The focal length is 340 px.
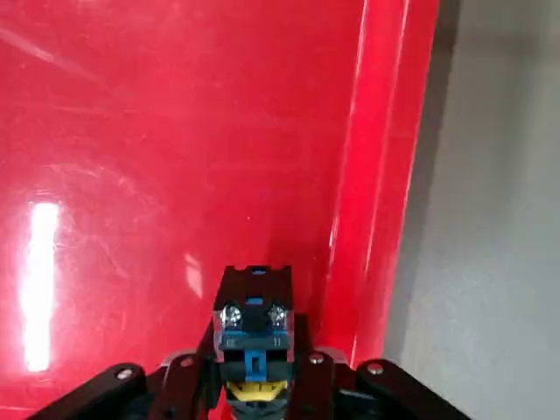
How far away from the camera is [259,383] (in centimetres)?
13.0

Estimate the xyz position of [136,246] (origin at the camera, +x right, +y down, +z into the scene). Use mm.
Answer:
(-74, 18, 173)

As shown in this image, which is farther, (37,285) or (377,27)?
(37,285)

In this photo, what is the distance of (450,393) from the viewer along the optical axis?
0.618 feet

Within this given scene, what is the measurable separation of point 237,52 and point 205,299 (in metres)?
0.126

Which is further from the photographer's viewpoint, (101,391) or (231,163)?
(231,163)

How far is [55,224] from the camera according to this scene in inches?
6.76

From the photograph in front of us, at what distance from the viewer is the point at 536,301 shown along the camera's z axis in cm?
18.4

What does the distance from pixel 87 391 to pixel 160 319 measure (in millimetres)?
82

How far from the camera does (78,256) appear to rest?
173 millimetres

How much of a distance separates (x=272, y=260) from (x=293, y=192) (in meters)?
0.036

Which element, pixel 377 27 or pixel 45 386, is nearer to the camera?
pixel 377 27

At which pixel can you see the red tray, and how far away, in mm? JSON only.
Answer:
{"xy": [176, 157], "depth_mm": 170}

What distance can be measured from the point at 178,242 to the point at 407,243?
120 mm

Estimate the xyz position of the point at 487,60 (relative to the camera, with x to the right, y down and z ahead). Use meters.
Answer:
(0.106, -0.077, 0.172)

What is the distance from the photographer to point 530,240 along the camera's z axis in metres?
0.181

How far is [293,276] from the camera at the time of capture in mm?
176

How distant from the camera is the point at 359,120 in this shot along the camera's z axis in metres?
0.163
